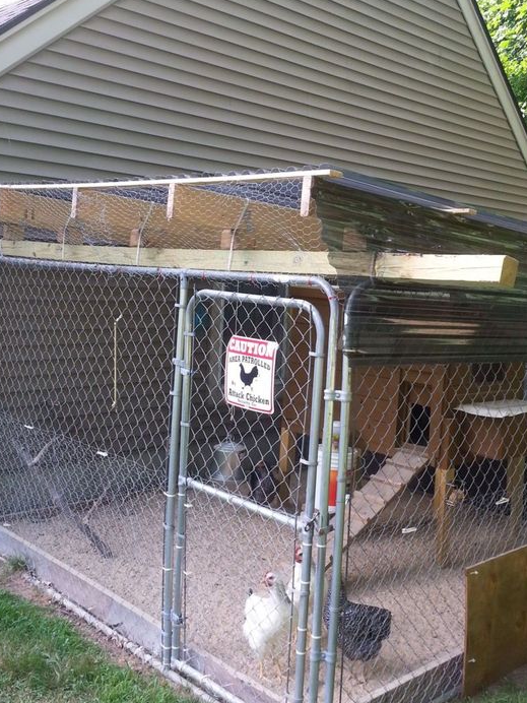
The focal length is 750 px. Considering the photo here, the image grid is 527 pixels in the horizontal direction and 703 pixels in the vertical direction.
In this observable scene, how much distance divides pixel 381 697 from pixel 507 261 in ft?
6.55

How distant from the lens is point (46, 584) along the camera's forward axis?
471 cm

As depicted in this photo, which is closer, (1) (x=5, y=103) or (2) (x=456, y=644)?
(2) (x=456, y=644)

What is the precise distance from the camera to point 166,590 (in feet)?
12.0

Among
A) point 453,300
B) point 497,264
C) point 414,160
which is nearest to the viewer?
point 497,264

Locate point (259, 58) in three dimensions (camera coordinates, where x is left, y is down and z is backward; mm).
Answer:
(37, -2747, -6921)

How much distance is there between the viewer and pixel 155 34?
614cm

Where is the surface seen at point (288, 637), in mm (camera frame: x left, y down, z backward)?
(-122, 1340, -3563)

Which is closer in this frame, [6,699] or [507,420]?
[6,699]

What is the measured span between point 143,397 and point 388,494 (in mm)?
2578

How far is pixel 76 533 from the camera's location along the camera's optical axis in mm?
5399

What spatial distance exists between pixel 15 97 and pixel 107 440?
281 cm

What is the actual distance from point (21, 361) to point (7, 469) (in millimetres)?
814

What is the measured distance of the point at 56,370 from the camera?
5984mm

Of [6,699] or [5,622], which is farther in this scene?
[5,622]

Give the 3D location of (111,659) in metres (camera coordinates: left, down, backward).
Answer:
(0.76, 1.55, -3.87)

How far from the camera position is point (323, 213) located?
8.94ft

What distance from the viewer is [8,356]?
5.75m

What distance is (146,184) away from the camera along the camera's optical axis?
10.5 feet

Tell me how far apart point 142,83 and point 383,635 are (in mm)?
4642

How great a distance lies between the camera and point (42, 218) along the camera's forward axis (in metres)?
4.57

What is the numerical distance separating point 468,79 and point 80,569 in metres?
7.48

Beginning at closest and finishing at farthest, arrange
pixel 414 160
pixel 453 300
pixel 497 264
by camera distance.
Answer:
pixel 497 264
pixel 453 300
pixel 414 160
